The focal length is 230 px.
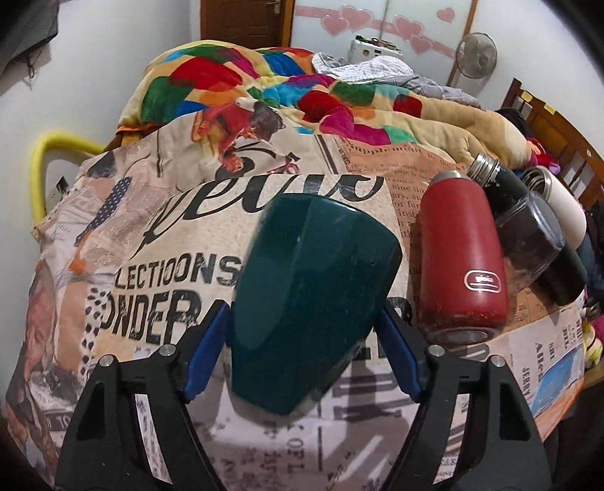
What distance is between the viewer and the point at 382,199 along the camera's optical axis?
0.635 feet

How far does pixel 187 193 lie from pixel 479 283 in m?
0.244

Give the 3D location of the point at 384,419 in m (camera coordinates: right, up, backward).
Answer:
(0.049, -0.106, -0.103)

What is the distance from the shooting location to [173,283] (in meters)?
0.145

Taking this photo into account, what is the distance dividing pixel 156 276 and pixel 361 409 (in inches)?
6.88

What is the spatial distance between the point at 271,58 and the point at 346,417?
874 mm

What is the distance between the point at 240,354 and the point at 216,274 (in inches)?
2.76

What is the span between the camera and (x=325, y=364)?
0.290 ft

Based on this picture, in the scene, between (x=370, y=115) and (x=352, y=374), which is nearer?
(x=352, y=374)

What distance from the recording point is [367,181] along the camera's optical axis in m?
0.203

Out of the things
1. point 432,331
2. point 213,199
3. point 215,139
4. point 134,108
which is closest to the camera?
point 432,331

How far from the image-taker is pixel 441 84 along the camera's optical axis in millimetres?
1442

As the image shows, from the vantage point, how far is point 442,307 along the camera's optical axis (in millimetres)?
100

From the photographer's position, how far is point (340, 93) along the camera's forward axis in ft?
1.724

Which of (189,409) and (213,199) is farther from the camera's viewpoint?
(213,199)

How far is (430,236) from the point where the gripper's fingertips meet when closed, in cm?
9.1

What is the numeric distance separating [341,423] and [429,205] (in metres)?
0.152

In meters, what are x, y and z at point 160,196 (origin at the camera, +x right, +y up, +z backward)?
(-0.232, 0.078, -0.323)

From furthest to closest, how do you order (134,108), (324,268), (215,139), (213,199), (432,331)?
(134,108), (215,139), (213,199), (432,331), (324,268)

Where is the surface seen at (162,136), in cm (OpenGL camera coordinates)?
(-27.5, 21.0, -35.9)

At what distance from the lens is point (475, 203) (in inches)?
4.76

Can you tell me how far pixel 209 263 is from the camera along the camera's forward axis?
152 millimetres

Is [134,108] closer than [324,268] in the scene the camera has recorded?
No

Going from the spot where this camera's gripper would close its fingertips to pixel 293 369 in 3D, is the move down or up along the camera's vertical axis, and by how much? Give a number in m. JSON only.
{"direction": "down", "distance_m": 0.017}

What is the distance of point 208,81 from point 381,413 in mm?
575

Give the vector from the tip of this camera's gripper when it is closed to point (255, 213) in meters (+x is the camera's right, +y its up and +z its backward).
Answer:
(-0.037, 0.059, -0.049)

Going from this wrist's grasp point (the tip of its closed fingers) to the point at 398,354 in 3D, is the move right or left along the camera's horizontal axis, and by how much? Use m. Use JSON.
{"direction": "right", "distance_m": 0.037}
